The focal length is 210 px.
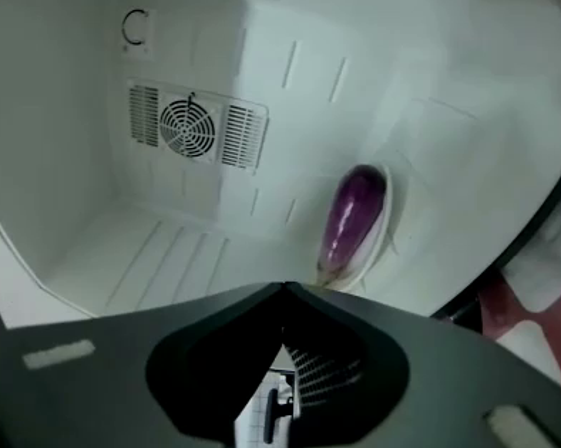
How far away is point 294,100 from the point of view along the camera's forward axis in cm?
22.9

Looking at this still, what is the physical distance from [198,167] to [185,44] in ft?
0.550

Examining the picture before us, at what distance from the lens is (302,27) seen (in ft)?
0.559

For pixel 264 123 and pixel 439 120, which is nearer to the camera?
pixel 439 120

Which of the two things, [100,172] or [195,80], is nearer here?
[195,80]

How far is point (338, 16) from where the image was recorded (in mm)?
156

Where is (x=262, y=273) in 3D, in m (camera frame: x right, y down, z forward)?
(-0.028, 0.079, 0.344)

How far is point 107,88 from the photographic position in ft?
0.701

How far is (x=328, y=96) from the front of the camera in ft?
0.727

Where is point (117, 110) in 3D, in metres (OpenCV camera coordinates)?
(-0.241, -0.155, 0.242)

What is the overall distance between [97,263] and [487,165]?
1.476 feet

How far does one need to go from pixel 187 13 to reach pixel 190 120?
13.3 centimetres

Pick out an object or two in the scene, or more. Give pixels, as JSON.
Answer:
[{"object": "purple eggplant", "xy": [352, 219]}, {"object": "white plate", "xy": [375, 243]}]

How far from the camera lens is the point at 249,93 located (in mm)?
226

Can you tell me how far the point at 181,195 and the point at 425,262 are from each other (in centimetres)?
34.4

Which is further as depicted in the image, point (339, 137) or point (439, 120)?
point (339, 137)

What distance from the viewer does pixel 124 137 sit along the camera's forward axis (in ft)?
0.890

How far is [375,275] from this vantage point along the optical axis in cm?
23.2
